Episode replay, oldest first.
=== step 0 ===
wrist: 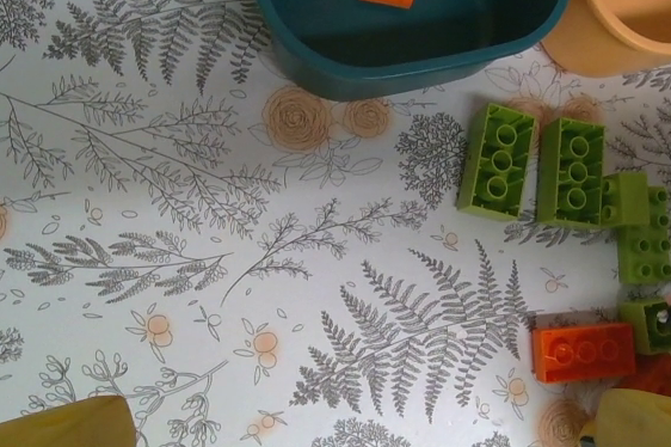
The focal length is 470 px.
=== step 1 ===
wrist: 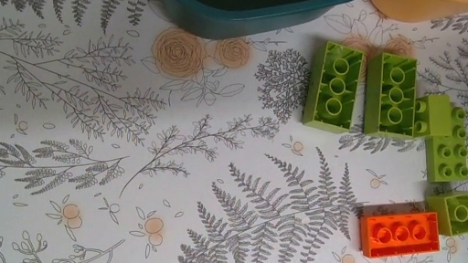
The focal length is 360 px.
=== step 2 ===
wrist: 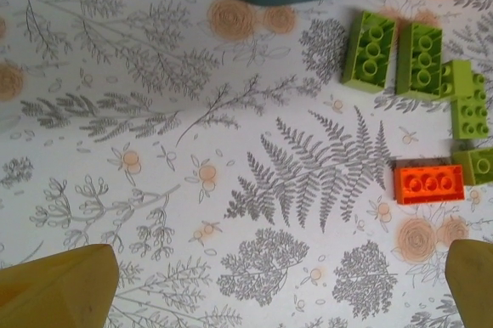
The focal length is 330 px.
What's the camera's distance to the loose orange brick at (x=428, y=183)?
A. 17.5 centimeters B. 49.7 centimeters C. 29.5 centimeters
C
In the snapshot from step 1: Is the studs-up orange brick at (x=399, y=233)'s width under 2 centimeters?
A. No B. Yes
A
